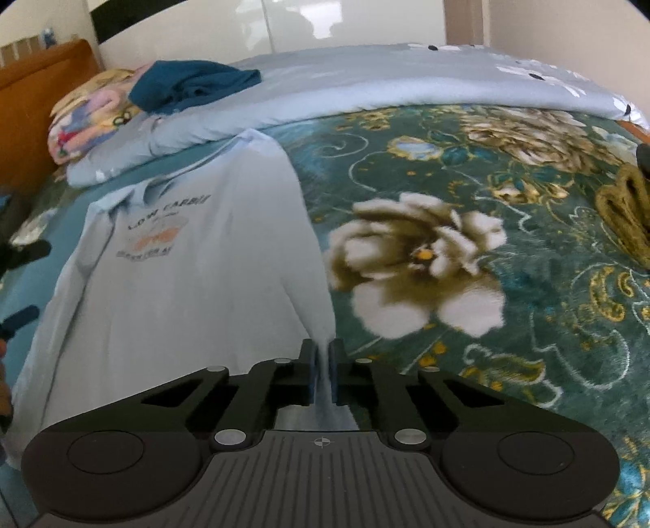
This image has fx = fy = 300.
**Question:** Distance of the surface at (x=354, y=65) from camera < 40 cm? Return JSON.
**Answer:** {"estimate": false}

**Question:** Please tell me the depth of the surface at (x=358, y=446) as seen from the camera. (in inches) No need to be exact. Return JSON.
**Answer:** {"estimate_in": 2}

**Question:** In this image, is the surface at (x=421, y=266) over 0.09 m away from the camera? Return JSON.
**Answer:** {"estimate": true}

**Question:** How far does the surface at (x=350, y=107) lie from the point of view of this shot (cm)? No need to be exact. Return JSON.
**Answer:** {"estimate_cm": 46}

